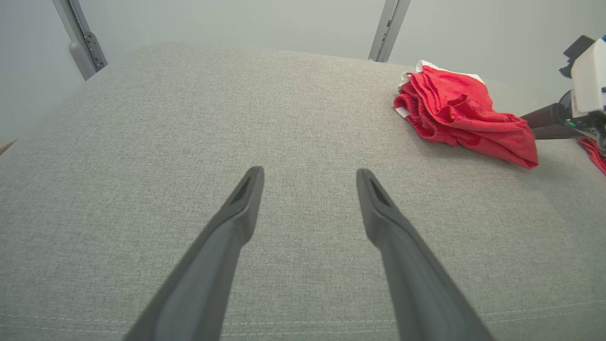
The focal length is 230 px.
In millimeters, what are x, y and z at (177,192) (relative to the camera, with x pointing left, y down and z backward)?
(117, 28, -212)

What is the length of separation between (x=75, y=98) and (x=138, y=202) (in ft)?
0.755

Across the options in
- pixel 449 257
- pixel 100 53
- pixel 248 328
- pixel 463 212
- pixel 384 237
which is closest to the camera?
pixel 384 237

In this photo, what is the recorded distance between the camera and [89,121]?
26.3 centimetres

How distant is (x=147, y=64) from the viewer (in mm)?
371

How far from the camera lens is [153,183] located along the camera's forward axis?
21.6 cm

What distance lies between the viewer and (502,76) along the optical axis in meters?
0.893

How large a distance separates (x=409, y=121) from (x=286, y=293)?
0.853ft

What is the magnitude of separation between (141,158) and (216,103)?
4.47 inches

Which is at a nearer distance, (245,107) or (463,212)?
(463,212)

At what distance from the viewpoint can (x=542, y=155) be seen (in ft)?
1.043

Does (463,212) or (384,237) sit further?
(463,212)

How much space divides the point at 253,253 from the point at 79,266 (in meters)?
0.134

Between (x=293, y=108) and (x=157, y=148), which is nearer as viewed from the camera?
(x=157, y=148)

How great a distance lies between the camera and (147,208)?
20.0 cm

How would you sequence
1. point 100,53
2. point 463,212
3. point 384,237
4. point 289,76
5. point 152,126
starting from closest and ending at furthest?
point 384,237 < point 463,212 < point 152,126 < point 289,76 < point 100,53

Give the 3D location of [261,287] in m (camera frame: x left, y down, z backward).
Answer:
(0.034, 0.100, -0.182)

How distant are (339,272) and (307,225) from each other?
0.048m

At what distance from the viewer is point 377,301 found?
189 millimetres

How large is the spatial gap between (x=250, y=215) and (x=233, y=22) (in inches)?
33.40

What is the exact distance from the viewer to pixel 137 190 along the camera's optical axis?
209 mm

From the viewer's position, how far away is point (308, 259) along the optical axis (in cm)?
19.6

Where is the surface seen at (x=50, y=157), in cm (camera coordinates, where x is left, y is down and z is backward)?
(25.9, -0.5, -22.4)
